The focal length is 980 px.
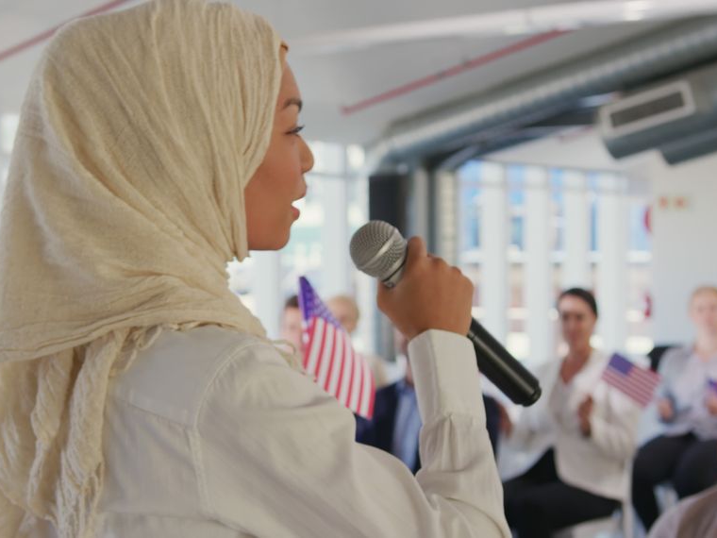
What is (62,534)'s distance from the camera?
94cm

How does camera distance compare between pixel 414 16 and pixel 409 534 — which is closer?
pixel 409 534

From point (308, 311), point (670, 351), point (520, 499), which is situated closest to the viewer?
point (308, 311)

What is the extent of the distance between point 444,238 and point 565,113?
7.28ft

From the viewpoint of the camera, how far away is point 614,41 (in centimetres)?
775

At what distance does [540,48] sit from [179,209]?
760 centimetres

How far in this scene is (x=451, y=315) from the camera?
1.05 meters

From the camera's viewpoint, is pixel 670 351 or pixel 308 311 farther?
pixel 670 351

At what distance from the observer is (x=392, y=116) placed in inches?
417

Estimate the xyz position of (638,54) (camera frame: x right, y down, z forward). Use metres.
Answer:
(2.05, -1.57, 7.23)

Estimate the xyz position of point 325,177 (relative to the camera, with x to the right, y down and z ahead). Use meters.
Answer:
(-0.43, -1.15, 12.36)

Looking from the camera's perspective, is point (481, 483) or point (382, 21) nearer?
point (481, 483)

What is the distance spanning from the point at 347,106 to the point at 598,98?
2997 millimetres

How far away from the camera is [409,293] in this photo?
3.48 ft

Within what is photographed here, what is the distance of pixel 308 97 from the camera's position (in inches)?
381

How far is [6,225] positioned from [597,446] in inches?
154

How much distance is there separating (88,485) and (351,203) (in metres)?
11.7

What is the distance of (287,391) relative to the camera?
848mm

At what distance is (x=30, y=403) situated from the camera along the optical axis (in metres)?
1.01

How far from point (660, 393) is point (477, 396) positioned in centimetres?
525

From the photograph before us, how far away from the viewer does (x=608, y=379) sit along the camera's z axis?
14.7ft

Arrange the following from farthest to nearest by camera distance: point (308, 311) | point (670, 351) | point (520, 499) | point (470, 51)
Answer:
point (470, 51) > point (670, 351) > point (520, 499) > point (308, 311)

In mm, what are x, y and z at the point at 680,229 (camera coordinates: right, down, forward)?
(3847, -468, 11831)
